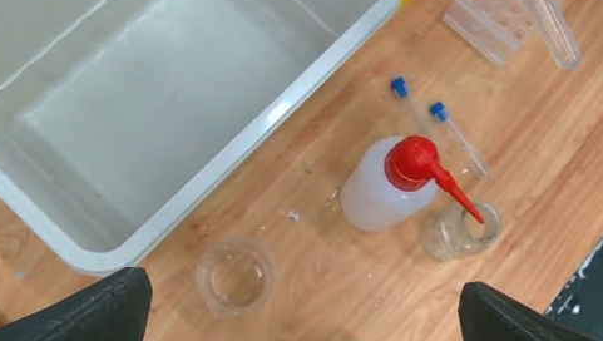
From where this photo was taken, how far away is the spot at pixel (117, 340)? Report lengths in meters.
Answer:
0.123
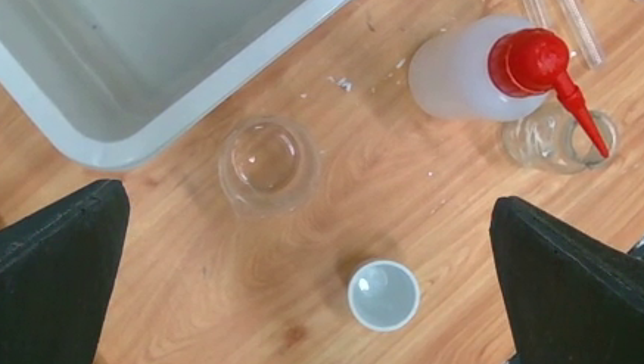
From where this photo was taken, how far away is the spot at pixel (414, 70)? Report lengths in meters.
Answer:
0.417
